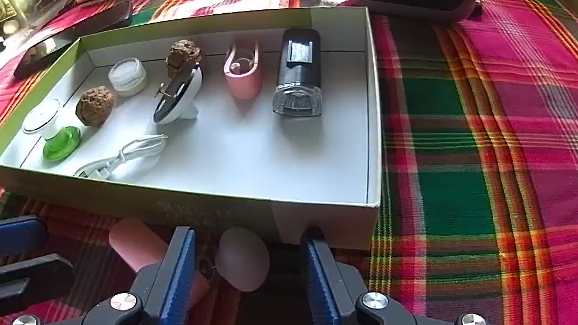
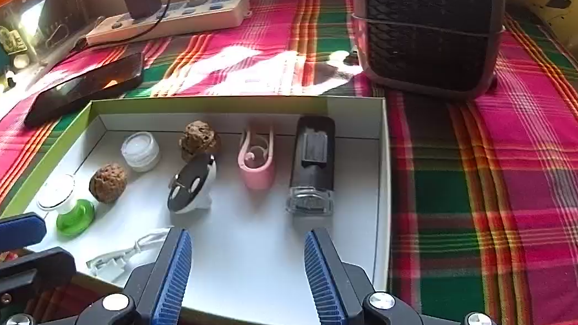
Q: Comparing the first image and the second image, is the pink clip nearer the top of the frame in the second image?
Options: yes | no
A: no
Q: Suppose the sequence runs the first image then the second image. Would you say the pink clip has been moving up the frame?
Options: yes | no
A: no
